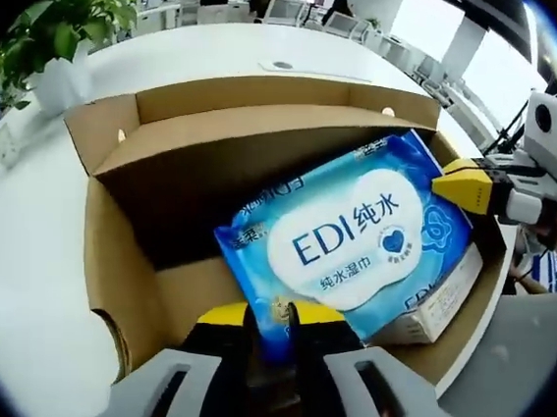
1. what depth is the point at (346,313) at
I'd say 10.7 centimetres.
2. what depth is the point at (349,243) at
I'd say 11.7 centimetres.
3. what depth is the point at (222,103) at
I'd say 21.3 centimetres.
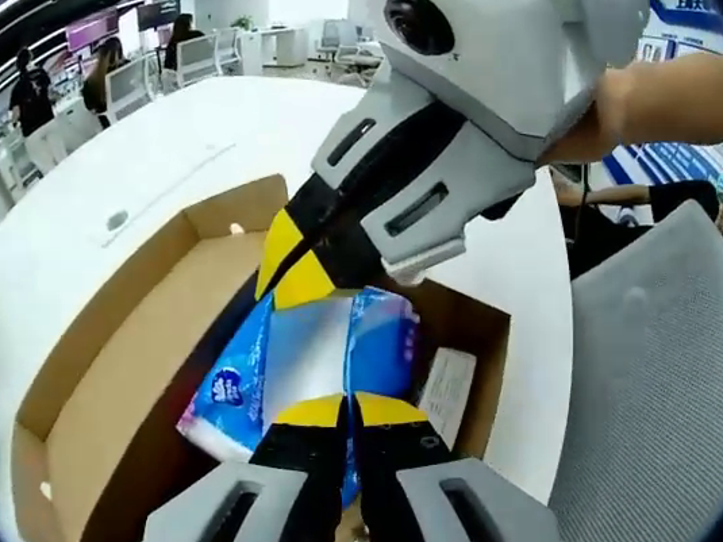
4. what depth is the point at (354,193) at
I'd say 11.7 centimetres.
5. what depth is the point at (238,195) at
I'd say 20.5 centimetres.
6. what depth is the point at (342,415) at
I'd say 9.8 centimetres.
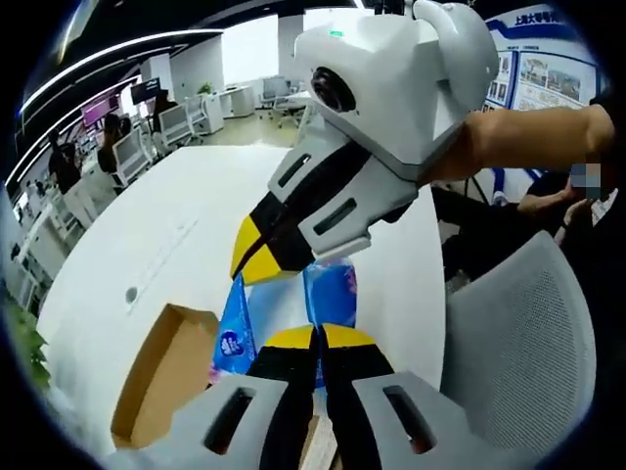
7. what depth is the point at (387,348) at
I'd say 26.1 centimetres.
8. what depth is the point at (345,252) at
I'd say 10.6 centimetres.
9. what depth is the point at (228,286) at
I'd say 33.2 centimetres.
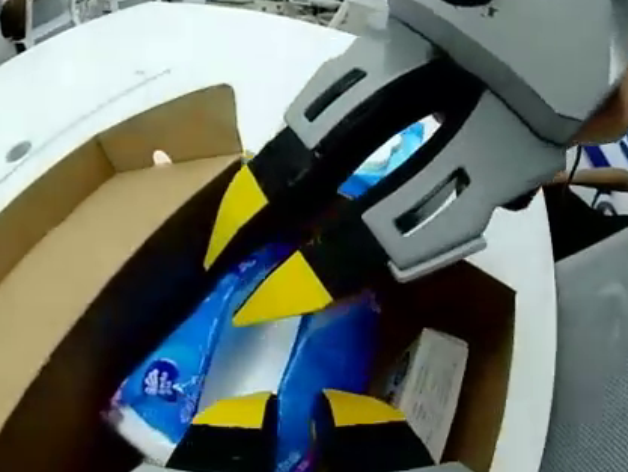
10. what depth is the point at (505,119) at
I'd say 7.2 centimetres.
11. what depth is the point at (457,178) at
I'd say 8.5 centimetres.
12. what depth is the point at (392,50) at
I'd say 9.2 centimetres.
